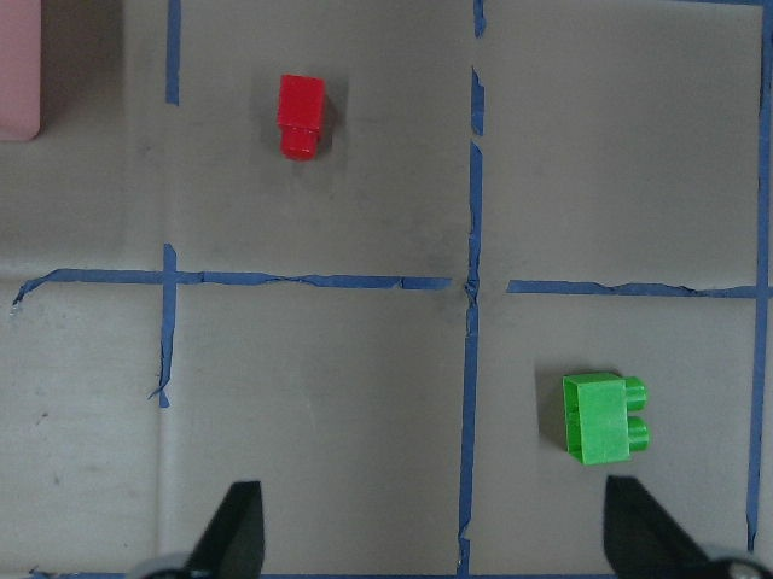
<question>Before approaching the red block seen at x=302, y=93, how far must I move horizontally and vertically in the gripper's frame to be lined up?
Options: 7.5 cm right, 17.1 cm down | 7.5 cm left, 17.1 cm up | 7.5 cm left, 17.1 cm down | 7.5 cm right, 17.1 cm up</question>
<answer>7.5 cm left, 17.1 cm up</answer>
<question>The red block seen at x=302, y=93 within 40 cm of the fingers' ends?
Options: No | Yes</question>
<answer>Yes</answer>
